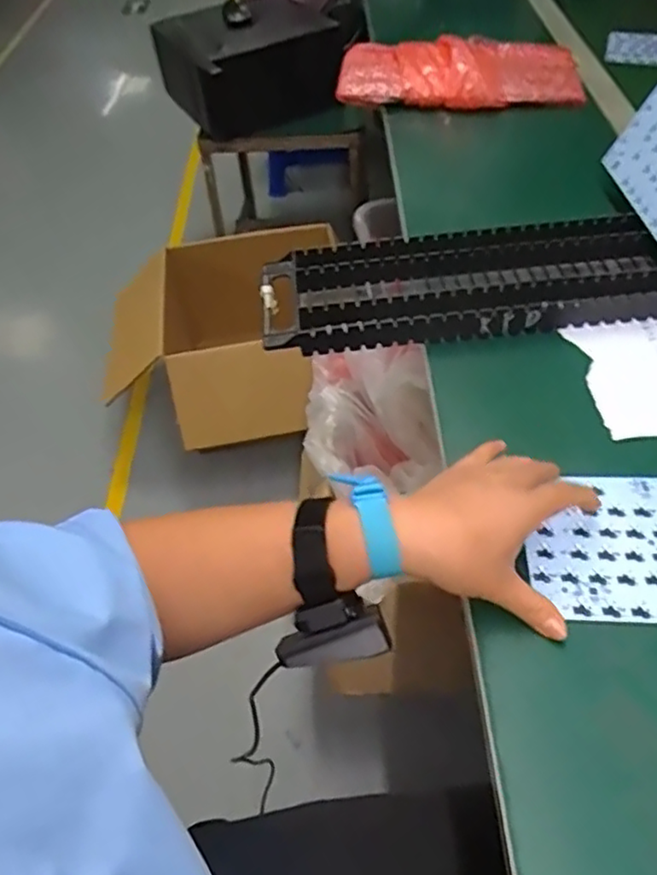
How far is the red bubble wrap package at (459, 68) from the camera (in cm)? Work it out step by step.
Edge pixels: (340, 68), (581, 78)
Actual size ≈ 35.9 cm
Size in the image = √((581 − 340)² + (78 − 68)²) = 241 px
Focal length ≈ 650 px
Distance = focal length × actual size ÷ size in the image = 650 × 35.9 ÷ 241 = 96.8 cm
